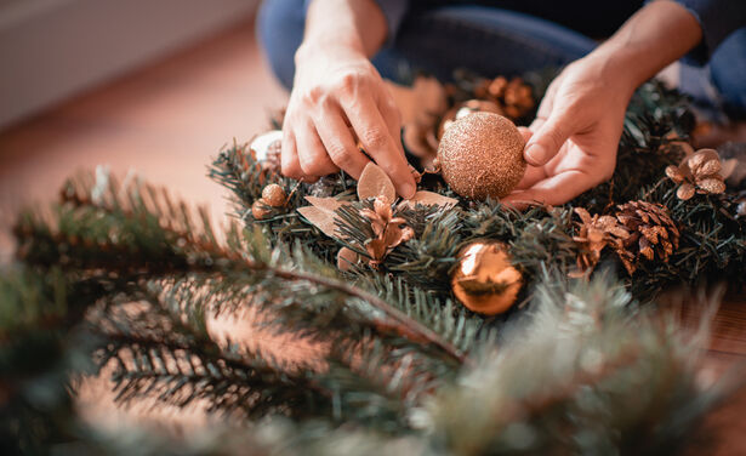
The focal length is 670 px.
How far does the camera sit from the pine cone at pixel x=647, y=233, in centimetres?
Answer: 56.6 centimetres
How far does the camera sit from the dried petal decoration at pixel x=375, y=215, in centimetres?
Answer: 54.1 centimetres
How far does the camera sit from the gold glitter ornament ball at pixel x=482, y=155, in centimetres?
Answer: 59.3 centimetres
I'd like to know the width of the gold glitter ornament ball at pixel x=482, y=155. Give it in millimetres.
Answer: 79 millimetres
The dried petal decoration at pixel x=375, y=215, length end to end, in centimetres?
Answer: 12.9 centimetres
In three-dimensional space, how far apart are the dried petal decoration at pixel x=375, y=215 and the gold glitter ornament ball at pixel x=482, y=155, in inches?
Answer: 4.7 inches
